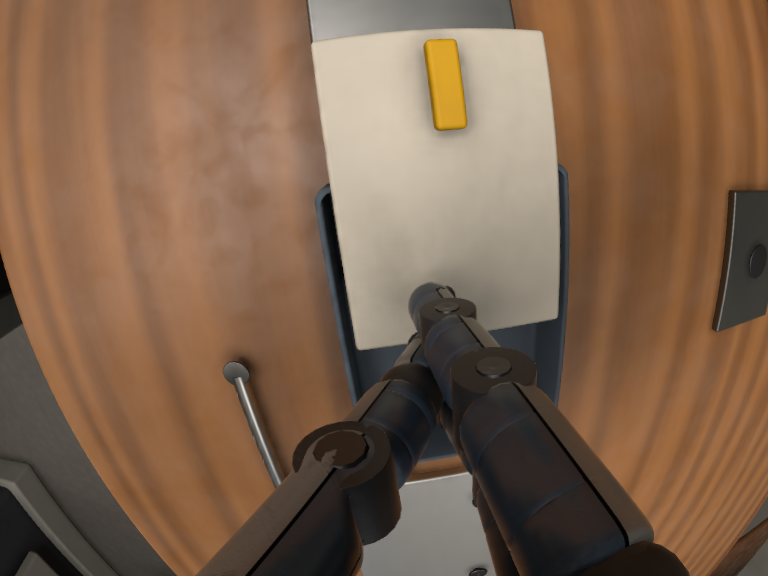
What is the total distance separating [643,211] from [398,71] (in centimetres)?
16.9

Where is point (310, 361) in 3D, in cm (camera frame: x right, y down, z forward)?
(-4.1, 4.1, 21.3)

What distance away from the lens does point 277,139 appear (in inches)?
6.80

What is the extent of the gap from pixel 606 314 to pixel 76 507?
2479 mm

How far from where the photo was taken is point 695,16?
0.500ft

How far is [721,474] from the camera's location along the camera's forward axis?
0.31m

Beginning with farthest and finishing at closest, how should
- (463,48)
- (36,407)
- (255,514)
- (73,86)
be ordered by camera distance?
(36,407), (73,86), (463,48), (255,514)

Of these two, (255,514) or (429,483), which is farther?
(429,483)

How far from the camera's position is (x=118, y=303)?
19.4 centimetres

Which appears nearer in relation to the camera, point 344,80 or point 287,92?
point 344,80

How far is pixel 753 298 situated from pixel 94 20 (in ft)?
1.64

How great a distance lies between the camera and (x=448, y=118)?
0.422ft

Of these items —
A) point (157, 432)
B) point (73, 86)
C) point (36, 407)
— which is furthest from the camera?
point (36, 407)

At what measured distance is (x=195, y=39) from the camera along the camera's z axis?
0.496 feet

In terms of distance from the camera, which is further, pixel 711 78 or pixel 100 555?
pixel 100 555

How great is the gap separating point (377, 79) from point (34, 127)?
212 millimetres

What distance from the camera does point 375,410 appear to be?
0.271 feet

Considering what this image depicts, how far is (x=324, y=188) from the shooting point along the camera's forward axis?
5.87 inches

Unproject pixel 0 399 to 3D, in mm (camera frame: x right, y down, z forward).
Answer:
(-1859, 541, 1166)

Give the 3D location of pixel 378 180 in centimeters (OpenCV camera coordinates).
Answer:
(-0.2, -4.1, 14.4)

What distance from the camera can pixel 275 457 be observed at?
8.96 inches

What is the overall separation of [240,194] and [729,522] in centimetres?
80.4

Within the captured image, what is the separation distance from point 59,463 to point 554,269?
2199 millimetres
